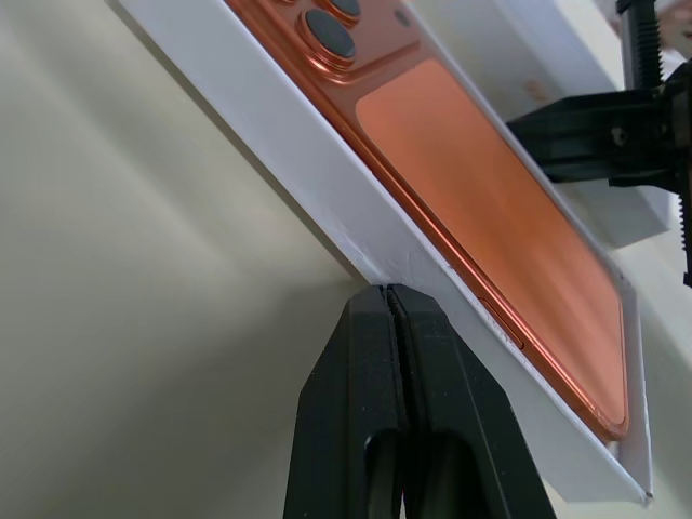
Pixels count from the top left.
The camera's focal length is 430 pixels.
Input: Which of the surface at column 40, row 442 and the surface at column 430, row 143 is at the front, depth-wise?
A) the surface at column 40, row 442
B) the surface at column 430, row 143
Output: A
Input: Does the surface at column 638, row 426 sit beyond the 20 centimetres mark from the camera?
A) No
B) Yes
Output: A
Input: Is the surface at column 243, row 293 less than 20 centimetres away from where the picture was taken?
A) Yes
B) No
Output: A
Input: Estimate how far from the lens the surface at column 544, row 349 is.
A) 9.8 centimetres
B) 4.6 centimetres
Output: A
Input: Distance of the surface at column 150, row 285 from the lens?
A) 14.1 centimetres
B) 8.3 centimetres
Output: B
Input: How far does the surface at column 150, row 285 sit from the surface at column 40, row 442?
A) 3.1 centimetres
B) 1.5 centimetres
Output: A
Input: Estimate the distance from the camera to the surface at column 267, row 150.
A) 18.7 centimetres
B) 9.7 centimetres
C) 69.5 centimetres
D) 36.0 centimetres
Output: B
